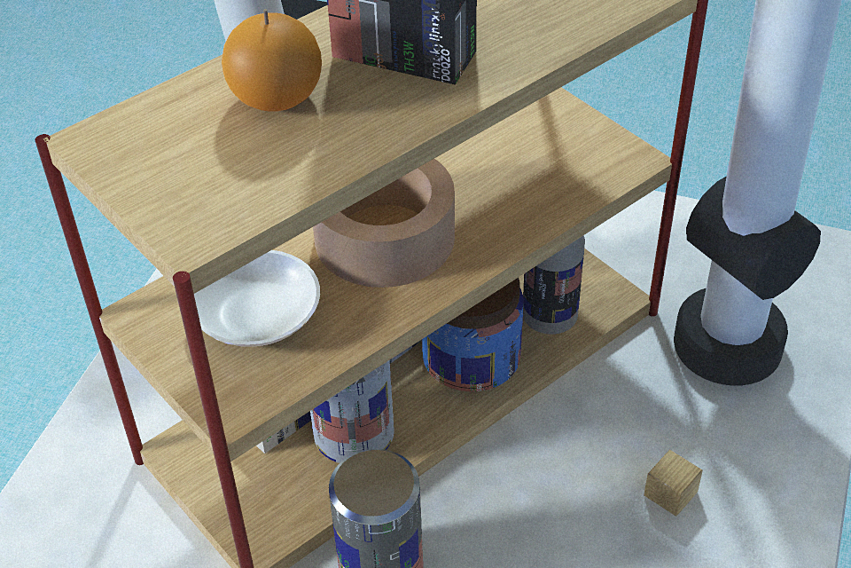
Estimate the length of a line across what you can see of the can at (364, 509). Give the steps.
True size: about 6.4 cm
Opposite edges: (331, 511), (420, 507)
Apparent size = sqrt((420 - 331)^2 + (511 - 507)^2) = 89 px
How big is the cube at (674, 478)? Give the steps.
True size: about 4.3 cm
Opposite edges: (658, 504), (686, 460)
Apparent size = sqrt((686 - 658)^2 + (504 - 460)^2) = 52 px
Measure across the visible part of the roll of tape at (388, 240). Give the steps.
True size: about 10.7 cm
Opposite edges: (332, 272), (454, 203)
Apparent size = sqrt((454 - 332)^2 + (272 - 203)^2) = 140 px
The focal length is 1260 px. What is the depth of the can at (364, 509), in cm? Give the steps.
Distance from the camera = focal length * true size / apparent size = 1260 * 6.4 / 89 = 90.6 cm
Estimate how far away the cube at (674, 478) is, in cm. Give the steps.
Distance from the camera = focal length * true size / apparent size = 1260 * 4.3 / 52 = 104.2 cm
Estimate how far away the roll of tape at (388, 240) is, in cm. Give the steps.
Distance from the camera = focal length * true size / apparent size = 1260 * 10.7 / 140 = 96.3 cm
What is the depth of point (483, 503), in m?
1.04
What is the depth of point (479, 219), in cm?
100.9
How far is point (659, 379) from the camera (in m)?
1.13
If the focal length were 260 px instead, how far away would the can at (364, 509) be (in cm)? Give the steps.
Distance from the camera = focal length * true size / apparent size = 260 * 6.4 / 89 = 18.7 cm
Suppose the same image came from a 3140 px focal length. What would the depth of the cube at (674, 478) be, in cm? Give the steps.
Distance from the camera = focal length * true size / apparent size = 3140 * 4.3 / 52 = 259.7 cm
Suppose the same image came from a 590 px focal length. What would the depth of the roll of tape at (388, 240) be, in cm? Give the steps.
Distance from the camera = focal length * true size / apparent size = 590 * 10.7 / 140 = 45.1 cm
